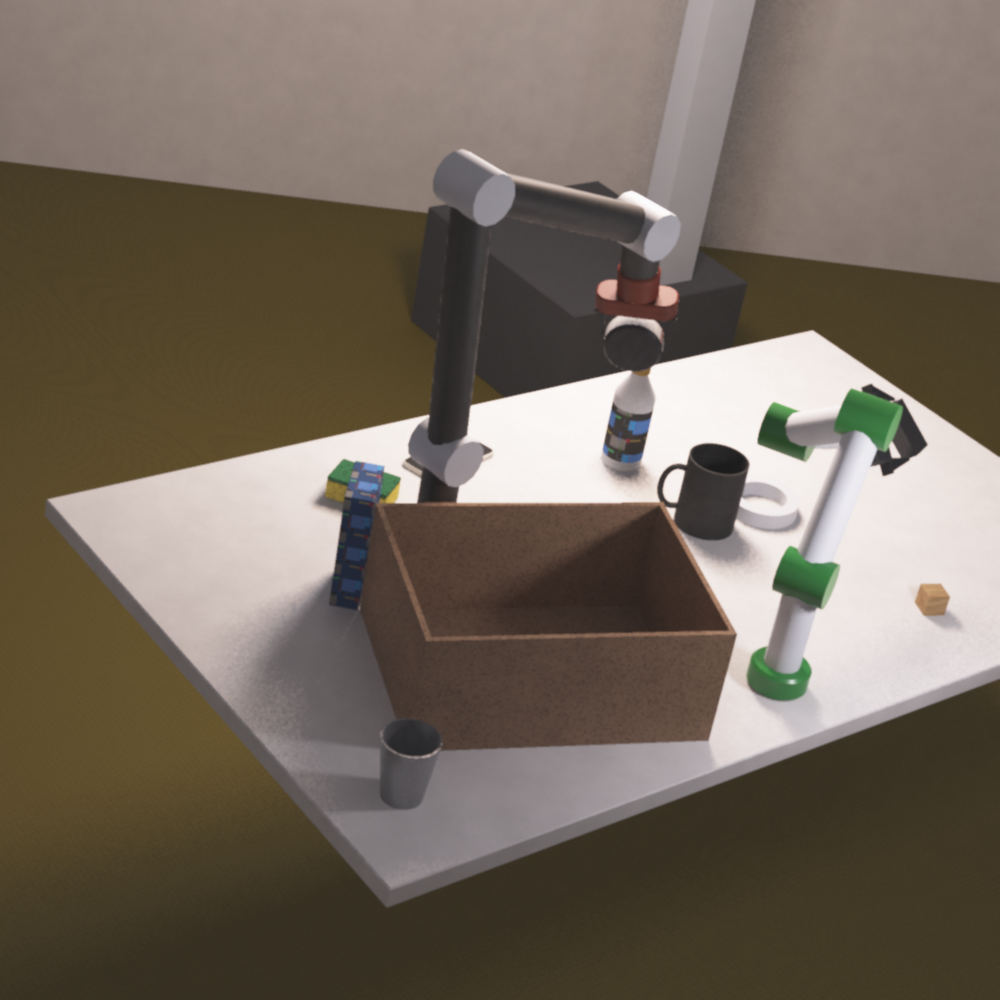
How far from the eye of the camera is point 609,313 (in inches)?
119.05

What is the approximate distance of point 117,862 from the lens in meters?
3.443

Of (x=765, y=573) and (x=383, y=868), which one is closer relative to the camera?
(x=383, y=868)

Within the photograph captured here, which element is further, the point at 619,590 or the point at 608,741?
the point at 619,590

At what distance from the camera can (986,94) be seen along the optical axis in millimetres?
5626

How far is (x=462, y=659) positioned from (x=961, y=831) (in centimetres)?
158.2

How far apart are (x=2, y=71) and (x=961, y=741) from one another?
116.10 inches

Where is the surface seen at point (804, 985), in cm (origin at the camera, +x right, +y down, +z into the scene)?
(48.7, 77.7, 345.7)

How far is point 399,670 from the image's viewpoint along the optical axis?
2.691 m

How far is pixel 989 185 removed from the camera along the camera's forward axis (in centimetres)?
576.6

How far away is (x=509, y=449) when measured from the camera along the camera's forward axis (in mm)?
3316

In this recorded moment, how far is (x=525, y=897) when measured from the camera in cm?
352.7

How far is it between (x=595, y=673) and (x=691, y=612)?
20.8cm

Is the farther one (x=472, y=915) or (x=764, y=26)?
(x=764, y=26)

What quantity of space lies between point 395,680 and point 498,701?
0.476 feet

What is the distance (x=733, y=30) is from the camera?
4566 mm

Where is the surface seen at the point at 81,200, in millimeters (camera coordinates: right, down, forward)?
(-1055, -755, 5444)
